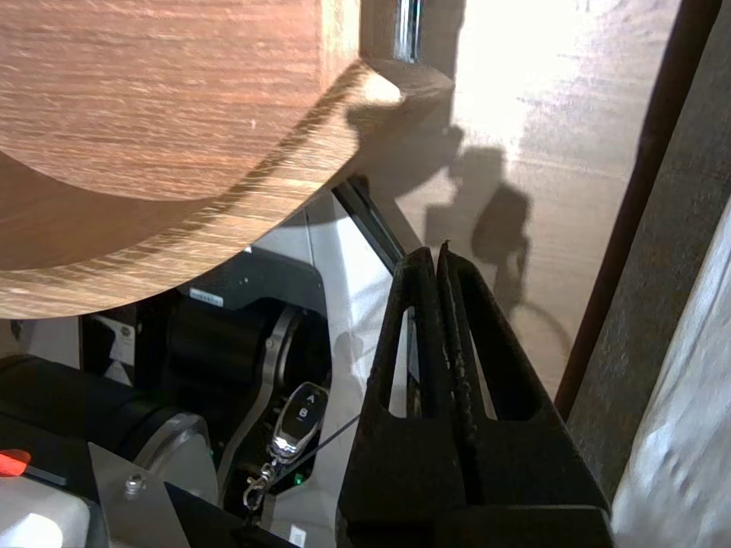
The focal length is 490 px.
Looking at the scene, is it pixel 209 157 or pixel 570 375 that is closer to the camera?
pixel 209 157

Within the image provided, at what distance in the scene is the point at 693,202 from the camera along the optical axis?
0.419 meters

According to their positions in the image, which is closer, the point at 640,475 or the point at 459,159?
the point at 640,475

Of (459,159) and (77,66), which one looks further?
(459,159)

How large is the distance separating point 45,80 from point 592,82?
1.923 ft

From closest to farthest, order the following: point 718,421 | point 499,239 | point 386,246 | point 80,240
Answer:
1. point 80,240
2. point 718,421
3. point 386,246
4. point 499,239

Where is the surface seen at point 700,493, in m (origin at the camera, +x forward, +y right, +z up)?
(0.327, 0.231, -0.152)

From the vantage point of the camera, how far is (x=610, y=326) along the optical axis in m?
0.580

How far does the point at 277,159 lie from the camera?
12.7 cm

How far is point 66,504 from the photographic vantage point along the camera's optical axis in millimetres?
269

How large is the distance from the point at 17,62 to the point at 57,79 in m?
0.024

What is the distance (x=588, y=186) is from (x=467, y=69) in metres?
0.222

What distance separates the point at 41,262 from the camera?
0.171 m

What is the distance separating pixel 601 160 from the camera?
626 mm

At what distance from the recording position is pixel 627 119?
23.81 inches

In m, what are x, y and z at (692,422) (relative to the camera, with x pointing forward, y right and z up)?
(0.345, 0.238, -0.108)

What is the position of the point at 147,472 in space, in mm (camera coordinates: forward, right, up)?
(303, -134, -122)

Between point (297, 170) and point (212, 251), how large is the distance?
0.037 meters

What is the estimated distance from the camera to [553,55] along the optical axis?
1.974ft

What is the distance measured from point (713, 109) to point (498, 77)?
10.67 inches

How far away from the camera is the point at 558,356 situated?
75.2 cm

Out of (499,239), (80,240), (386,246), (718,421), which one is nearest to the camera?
(80,240)

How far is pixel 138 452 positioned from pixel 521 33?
0.605 m
